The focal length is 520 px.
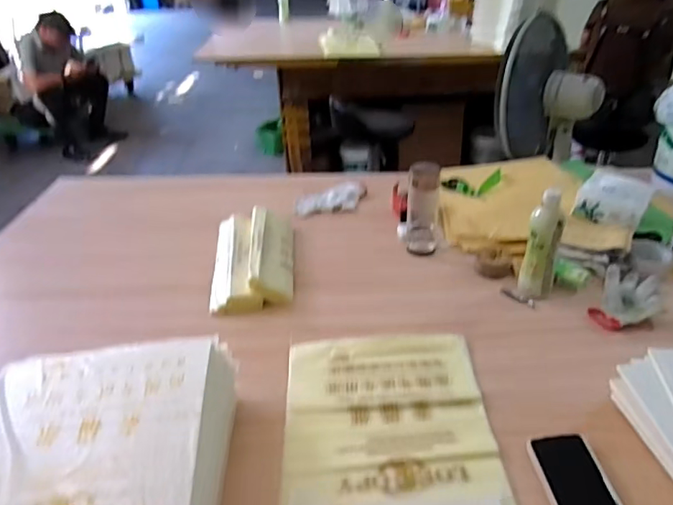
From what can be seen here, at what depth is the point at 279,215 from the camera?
1.226 metres

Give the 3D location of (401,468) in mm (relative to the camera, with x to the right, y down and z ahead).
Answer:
(86, 286, 687)

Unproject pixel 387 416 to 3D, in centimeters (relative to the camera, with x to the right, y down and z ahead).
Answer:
(7.5, 24.0, 76.0)

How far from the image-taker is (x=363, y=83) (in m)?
2.564

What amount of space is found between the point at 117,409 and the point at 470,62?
2.355m

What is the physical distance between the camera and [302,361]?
843 mm

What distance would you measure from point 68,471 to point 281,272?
516 millimetres

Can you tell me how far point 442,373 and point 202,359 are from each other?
36.6 centimetres

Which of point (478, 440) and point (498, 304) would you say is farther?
point (498, 304)

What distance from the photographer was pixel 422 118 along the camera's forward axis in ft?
8.974

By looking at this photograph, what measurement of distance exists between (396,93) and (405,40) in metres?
0.281

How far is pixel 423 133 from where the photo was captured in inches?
110.28

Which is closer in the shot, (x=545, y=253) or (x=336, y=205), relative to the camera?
(x=545, y=253)

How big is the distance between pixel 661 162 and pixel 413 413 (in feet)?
3.232

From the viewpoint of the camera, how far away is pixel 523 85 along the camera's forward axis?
1385 millimetres

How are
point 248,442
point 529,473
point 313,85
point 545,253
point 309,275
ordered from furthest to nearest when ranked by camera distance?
point 313,85
point 309,275
point 545,253
point 248,442
point 529,473

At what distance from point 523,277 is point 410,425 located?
1.271 feet

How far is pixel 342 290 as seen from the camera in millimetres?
1034

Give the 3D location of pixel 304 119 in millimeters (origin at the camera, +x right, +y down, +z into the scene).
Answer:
(-166, -690, 2699)

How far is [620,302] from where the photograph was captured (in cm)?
91.8

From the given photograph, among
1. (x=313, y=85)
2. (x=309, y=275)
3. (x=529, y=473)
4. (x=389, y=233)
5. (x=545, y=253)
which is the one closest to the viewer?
(x=529, y=473)

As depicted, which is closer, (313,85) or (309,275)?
(309,275)

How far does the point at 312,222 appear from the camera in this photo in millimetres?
1214
